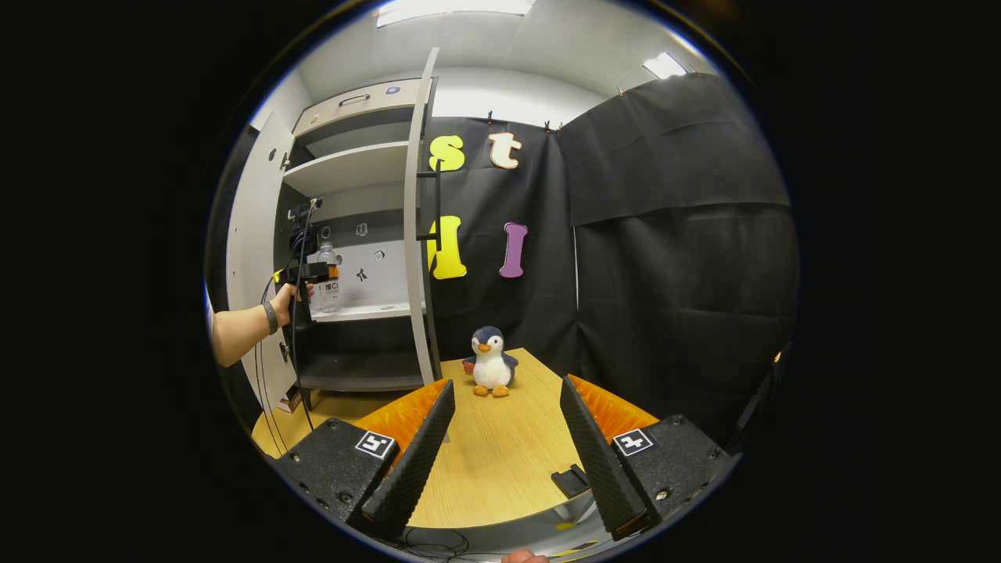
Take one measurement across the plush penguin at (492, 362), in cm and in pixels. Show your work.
Real size ≈ 12.9 cm
Edge pixels: (472, 356), (514, 370)
Apparent size = √((514 − 472)² + (370 − 356)²) = 44 px
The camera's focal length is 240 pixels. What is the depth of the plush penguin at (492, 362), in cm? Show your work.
Depth = focal length × real size ÷ apparent size = 240 × 12.9 ÷ 44 = 70.4 cm
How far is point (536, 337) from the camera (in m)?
1.26
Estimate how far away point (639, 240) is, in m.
0.86
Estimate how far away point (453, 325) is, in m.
1.07
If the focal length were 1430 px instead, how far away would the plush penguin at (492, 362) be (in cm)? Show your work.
Depth = focal length × real size ÷ apparent size = 1430 × 12.9 ÷ 44 = 419.2 cm
